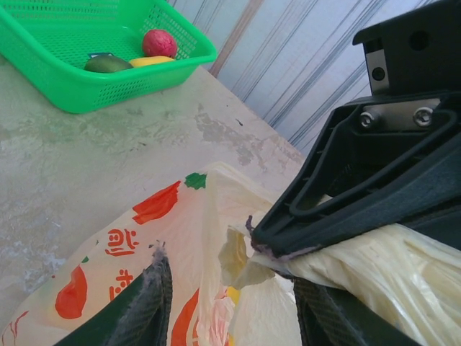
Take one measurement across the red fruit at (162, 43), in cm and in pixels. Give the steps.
Physical span ≈ 6.8 cm
Edges: (143, 42), (176, 44)
Span in pixels = √((176 - 143)² + (44 - 42)²) = 33 px
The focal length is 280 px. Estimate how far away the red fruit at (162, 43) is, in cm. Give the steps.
Distance from the camera = focal length × physical span / span in pixels = 280 × 6.8 / 33 = 57.7 cm
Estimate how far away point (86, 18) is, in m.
0.549
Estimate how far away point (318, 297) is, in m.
0.076
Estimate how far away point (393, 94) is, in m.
0.127
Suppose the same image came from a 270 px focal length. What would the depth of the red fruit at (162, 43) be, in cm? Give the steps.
Distance from the camera = focal length × physical span / span in pixels = 270 × 6.8 / 33 = 55.6 cm
